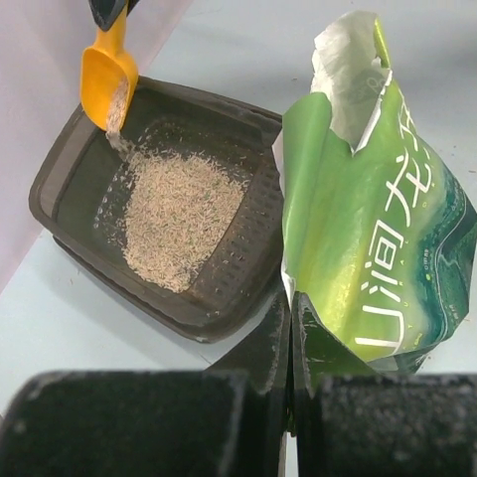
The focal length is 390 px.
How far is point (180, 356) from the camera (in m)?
0.455
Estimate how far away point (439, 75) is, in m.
0.451
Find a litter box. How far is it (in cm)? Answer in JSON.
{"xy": [78, 201], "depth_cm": 50.3}
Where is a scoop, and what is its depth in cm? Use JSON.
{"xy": [106, 62], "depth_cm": 42.6}
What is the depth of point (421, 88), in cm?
45.3
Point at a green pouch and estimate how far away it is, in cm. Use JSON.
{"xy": [389, 178], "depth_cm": 21.1}
